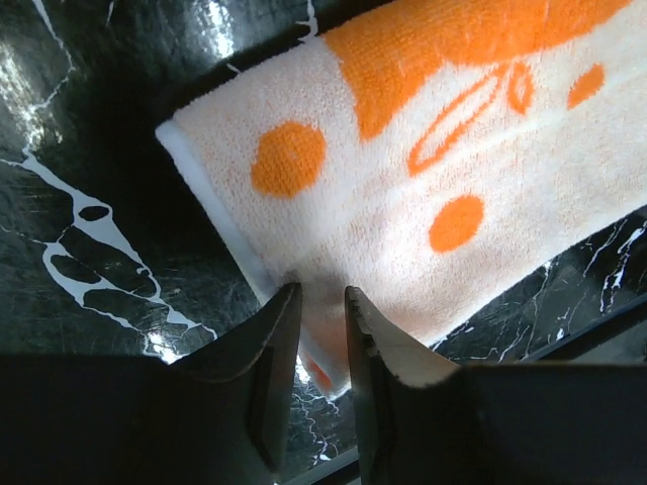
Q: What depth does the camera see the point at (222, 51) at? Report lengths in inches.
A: 4.1 inches from the camera.
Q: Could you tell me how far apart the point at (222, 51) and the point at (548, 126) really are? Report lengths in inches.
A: approx 4.9 inches
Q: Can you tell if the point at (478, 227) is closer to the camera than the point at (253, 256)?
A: no
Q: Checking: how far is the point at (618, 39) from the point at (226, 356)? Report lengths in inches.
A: About 6.8 inches.
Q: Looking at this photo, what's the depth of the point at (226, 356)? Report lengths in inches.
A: Looks like 3.1 inches.
